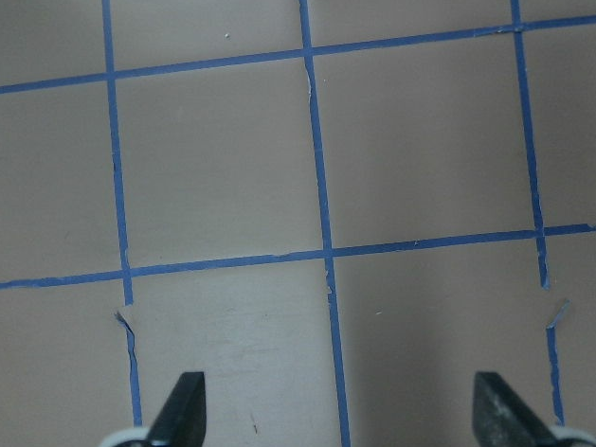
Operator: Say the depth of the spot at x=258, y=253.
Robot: 51.7 cm
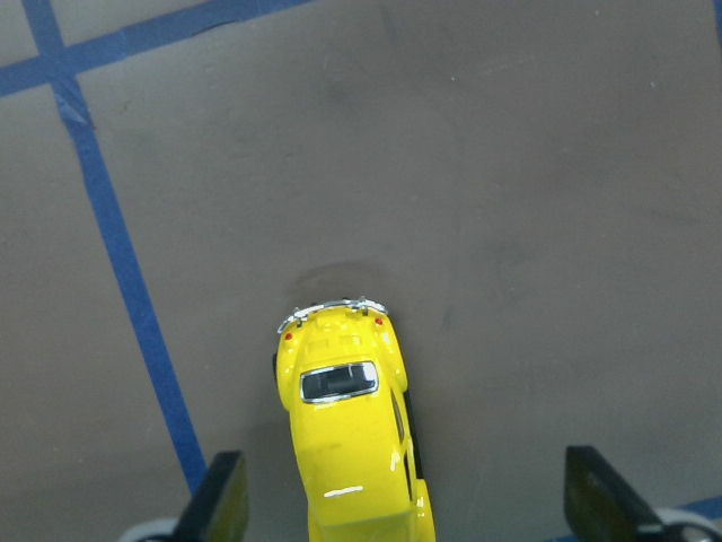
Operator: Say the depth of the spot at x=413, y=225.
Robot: 19.8 cm
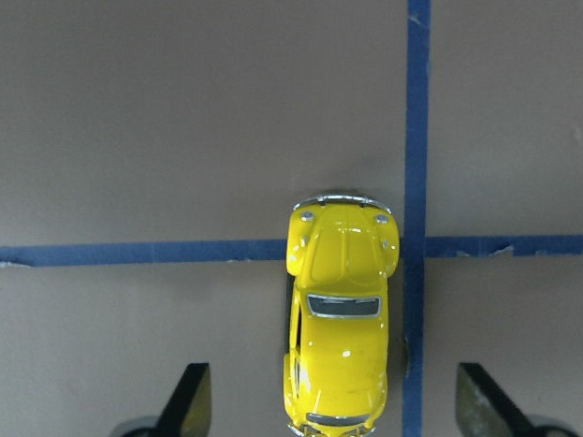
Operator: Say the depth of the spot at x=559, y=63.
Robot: 19.1 cm
